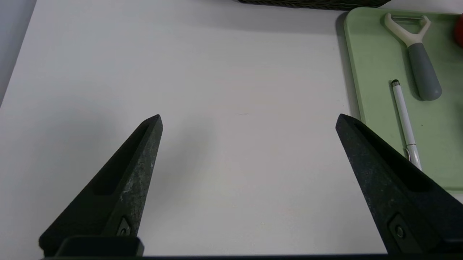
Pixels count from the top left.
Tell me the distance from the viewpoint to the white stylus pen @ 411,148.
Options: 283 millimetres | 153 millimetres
283 millimetres
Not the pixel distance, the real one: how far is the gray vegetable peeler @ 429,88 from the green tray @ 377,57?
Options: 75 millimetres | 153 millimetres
75 millimetres
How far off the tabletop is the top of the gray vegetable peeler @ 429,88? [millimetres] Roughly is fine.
20 millimetres
